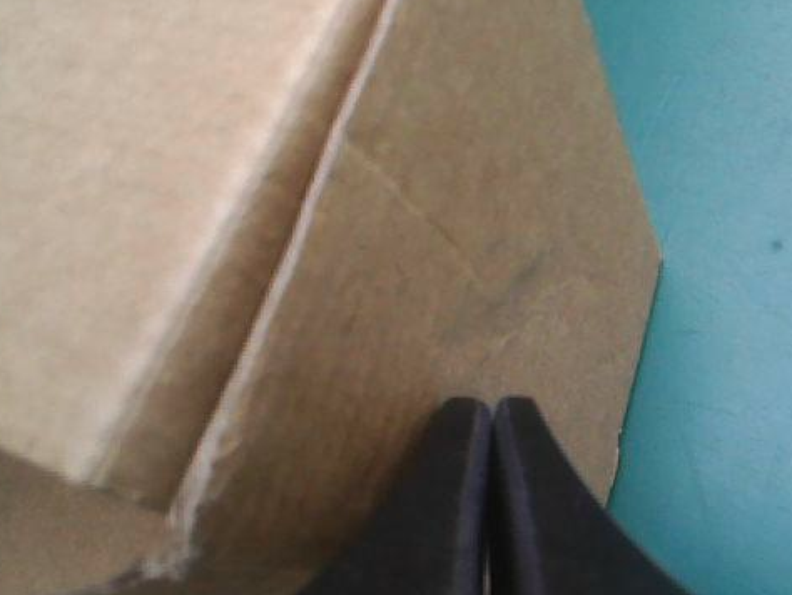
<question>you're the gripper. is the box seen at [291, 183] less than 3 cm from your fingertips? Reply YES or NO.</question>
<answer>NO</answer>
